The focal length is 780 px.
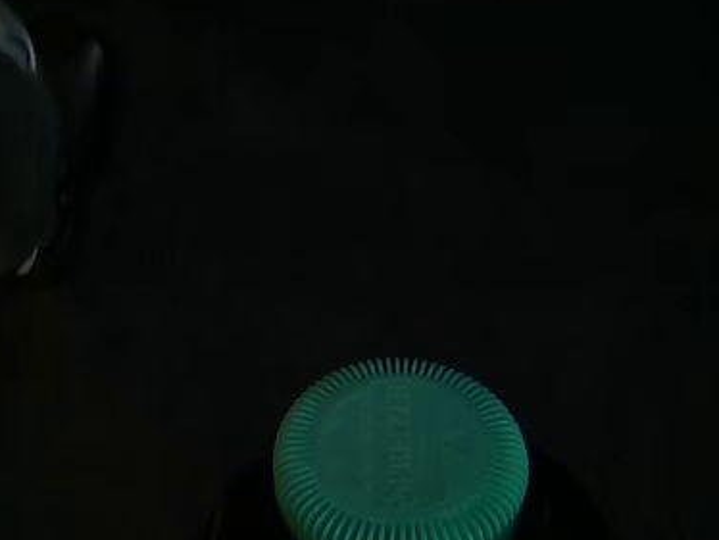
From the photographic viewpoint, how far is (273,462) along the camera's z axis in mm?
89

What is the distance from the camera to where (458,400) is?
9.0cm

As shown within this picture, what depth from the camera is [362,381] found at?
9.6 centimetres

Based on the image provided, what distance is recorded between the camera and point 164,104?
0.520 metres

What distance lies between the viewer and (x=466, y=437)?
0.272 ft

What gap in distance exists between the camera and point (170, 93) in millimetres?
520

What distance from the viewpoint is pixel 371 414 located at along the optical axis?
0.289 ft

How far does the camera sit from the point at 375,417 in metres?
0.087
